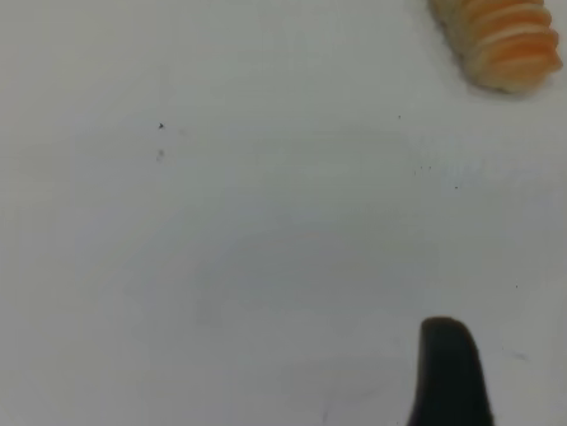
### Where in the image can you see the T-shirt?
I can't find the T-shirt in this picture.

